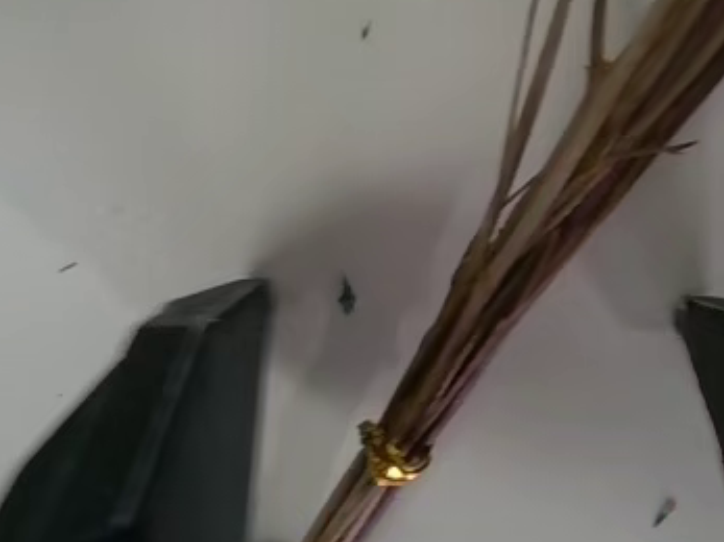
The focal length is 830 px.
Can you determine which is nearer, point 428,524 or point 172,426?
point 172,426

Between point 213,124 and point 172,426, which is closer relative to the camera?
point 172,426

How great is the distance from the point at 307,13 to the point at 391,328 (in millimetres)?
41

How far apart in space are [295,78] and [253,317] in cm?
3.0

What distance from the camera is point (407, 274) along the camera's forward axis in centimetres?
10.7

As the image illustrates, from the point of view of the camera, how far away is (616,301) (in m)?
0.105

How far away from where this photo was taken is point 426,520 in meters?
0.118

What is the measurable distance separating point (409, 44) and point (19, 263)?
0.060m

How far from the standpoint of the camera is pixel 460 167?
102 mm

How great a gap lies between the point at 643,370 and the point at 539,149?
0.034 m

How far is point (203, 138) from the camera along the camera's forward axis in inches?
4.20

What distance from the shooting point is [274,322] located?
0.364ft

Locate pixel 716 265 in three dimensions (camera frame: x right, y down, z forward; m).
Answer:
(0.045, -0.001, 0.102)

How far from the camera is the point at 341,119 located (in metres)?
0.103

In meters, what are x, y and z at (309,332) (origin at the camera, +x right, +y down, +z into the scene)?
(-0.007, 0.008, 0.111)

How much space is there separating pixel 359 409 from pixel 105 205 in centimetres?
4.4

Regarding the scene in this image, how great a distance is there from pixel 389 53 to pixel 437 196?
0.019 metres

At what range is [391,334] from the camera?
0.110 metres

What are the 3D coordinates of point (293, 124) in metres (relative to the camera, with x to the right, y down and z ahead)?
(-0.009, -0.019, 0.104)

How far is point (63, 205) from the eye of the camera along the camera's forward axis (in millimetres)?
111

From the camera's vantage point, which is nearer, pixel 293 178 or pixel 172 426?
pixel 172 426
